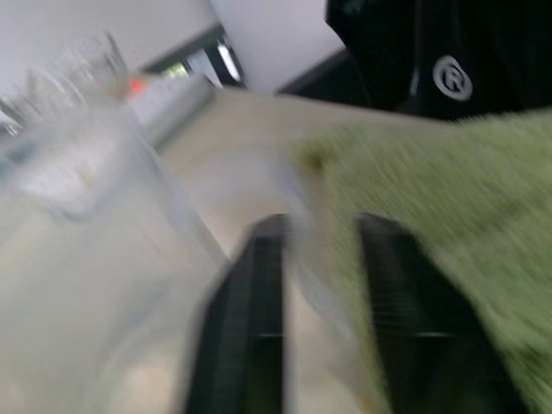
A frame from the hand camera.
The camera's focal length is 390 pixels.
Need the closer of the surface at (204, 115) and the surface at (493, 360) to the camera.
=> The surface at (493, 360).
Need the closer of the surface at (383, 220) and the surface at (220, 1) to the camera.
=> The surface at (383, 220).
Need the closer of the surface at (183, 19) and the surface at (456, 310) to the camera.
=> The surface at (456, 310).
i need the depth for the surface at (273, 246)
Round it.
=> Approximately 0.08 meters.
